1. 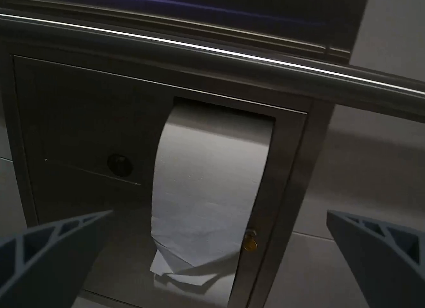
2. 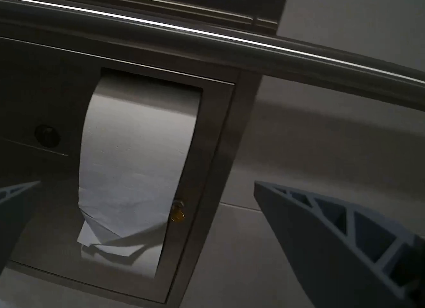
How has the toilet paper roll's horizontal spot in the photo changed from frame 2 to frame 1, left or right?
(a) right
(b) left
a
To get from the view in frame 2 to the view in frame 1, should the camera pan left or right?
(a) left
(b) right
a
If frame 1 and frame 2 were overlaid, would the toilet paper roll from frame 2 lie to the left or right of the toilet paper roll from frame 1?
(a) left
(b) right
a
